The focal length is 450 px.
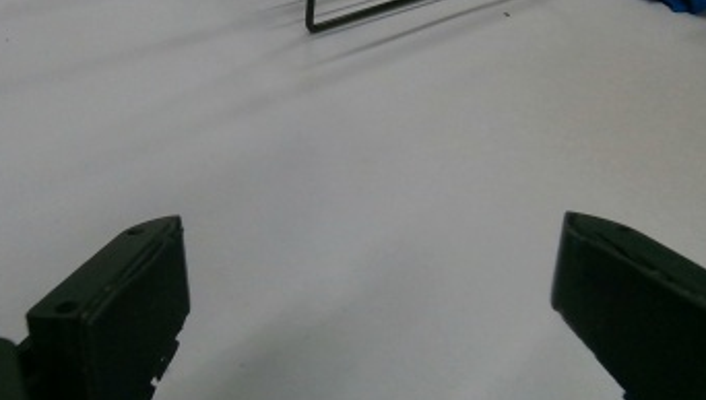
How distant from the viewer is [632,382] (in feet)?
0.25

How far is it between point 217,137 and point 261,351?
0.310 feet

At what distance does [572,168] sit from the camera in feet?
0.68

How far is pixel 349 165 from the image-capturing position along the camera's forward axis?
18.8cm

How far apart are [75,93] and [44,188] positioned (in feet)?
0.18

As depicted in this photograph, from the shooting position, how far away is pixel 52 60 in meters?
0.20

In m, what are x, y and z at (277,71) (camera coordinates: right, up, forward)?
(-0.038, 0.064, 0.222)

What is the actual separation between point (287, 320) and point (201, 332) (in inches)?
1.05

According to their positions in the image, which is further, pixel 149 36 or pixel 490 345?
pixel 149 36

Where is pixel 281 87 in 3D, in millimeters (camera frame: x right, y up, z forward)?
(-34, 54, 214)

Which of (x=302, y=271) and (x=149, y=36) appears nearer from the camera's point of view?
(x=302, y=271)

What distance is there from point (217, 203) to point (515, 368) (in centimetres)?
11.6

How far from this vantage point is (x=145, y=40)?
8.73 inches

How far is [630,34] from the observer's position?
0.992ft

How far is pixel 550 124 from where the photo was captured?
0.745 feet

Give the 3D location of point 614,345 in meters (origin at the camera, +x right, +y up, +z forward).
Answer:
(0.046, -0.026, 0.081)

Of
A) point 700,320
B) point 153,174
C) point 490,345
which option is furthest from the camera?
point 153,174

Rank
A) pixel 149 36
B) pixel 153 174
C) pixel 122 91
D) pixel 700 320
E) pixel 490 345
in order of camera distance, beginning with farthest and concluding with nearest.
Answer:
pixel 149 36 → pixel 122 91 → pixel 153 174 → pixel 490 345 → pixel 700 320

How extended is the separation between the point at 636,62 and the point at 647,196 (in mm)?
119

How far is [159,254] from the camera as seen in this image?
0.08 metres

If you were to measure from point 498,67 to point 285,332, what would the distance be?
19.1cm

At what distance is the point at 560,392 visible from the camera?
5.50 inches

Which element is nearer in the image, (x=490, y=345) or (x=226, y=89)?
(x=490, y=345)
